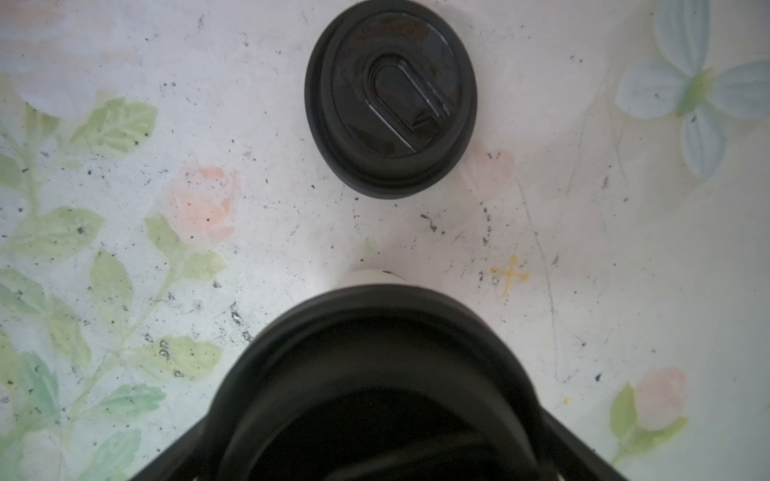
Q1. how much the gripper must go left-right, up-down and front-back for touching the loose lids located at (389, 104)?
A1. The TCP reaches the loose lids located at (389, 104) after a tool-frame translation of 0.8 cm right, 8.9 cm up and 8.2 cm forward.

